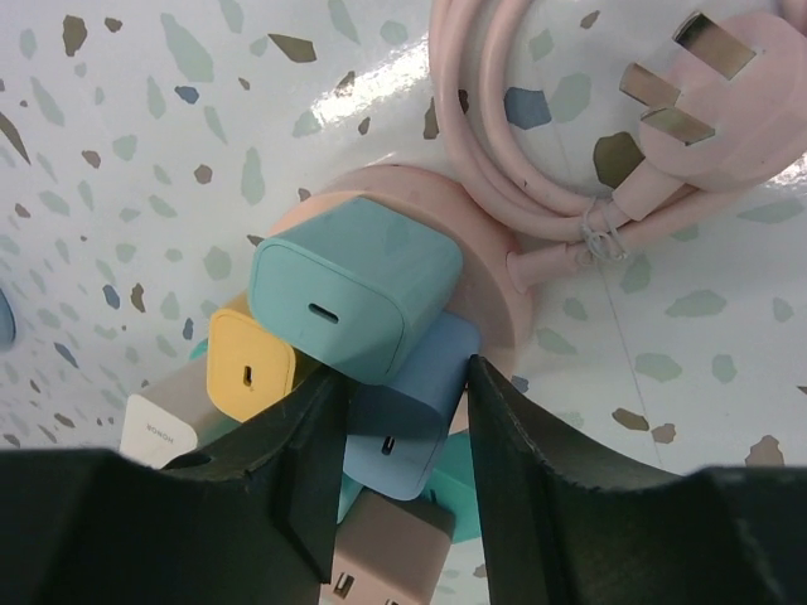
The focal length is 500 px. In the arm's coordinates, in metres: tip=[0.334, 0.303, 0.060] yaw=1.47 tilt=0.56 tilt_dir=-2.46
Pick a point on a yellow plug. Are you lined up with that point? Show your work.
Yellow plug: pixel (254, 368)
Where the gripper would land: (408, 369)
Gap right in the picture: about -0.035 m
Gap up in the picture: about 0.008 m
Picture right, in the arm's axes = (cos(yaw), sin(yaw)) = (cos(1.47), sin(1.47)) = (0.101, 0.995)
Picture up, in the arm's axes = (-sin(yaw), cos(yaw)) = (-0.995, 0.101)
Move = gap right * picture right + gap up * picture up = -0.035 * (0.101, 0.995) + 0.008 * (-0.995, 0.101) = (-0.011, -0.034) m
Target = tip + move = (0.334, 0.303) + (-0.011, -0.034) = (0.323, 0.269) m
Distance to move = sqrt((-0.011)^2 + (-0.034)^2) = 0.036 m
Lined up (within 0.02 m)? 0.036 >= 0.02, so no
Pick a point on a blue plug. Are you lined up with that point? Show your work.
Blue plug: pixel (399, 421)
Where the gripper would land: (408, 369)
Gap right in the picture: about 0.007 m
Gap up in the picture: about 0.000 m
Picture right, in the arm's axes = (cos(yaw), sin(yaw)) = (cos(1.47), sin(1.47)) = (0.101, 0.995)
Picture up, in the arm's axes = (-sin(yaw), cos(yaw)) = (-0.995, 0.101)
Move = gap right * picture right + gap up * picture up = 0.007 * (0.101, 0.995) + 0.000 * (-0.995, 0.101) = (0.001, 0.007) m
Target = tip + move = (0.334, 0.303) + (0.001, 0.007) = (0.335, 0.310) m
Distance to move = sqrt(0.001^2 + 0.007^2) = 0.007 m
Lined up (within 0.02 m)? 0.007 < 0.02, so yes
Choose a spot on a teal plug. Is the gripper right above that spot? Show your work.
Teal plug: pixel (351, 284)
Where the gripper would land: (408, 369)
Gap right in the picture: about -0.002 m
Gap up in the picture: about 0.039 m
Picture right, in the arm's axes = (cos(yaw), sin(yaw)) = (cos(1.47), sin(1.47)) = (0.101, 0.995)
Picture up, in the arm's axes = (-sin(yaw), cos(yaw)) = (-0.995, 0.101)
Move = gap right * picture right + gap up * picture up = -0.002 * (0.101, 0.995) + 0.039 * (-0.995, 0.101) = (-0.039, 0.002) m
Target = tip + move = (0.334, 0.303) + (-0.039, 0.002) = (0.295, 0.305) m
Distance to move = sqrt((-0.039)^2 + 0.002^2) = 0.039 m
Lined up (within 0.02 m)? 0.039 >= 0.02, so no
